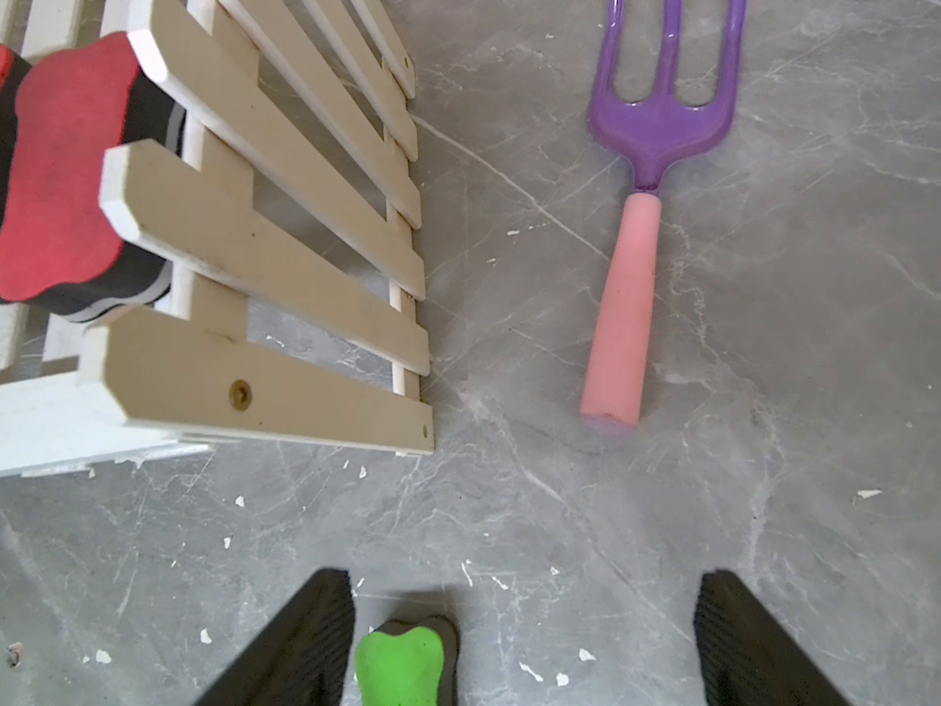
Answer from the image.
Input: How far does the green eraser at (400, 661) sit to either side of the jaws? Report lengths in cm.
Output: left 4.6 cm
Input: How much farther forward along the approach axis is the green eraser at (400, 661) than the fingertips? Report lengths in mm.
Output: 65 mm
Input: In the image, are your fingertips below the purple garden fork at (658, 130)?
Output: yes
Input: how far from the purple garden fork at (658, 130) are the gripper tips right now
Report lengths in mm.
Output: 225 mm
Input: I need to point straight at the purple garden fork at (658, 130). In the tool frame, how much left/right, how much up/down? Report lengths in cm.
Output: right 7.0 cm; up 3.8 cm
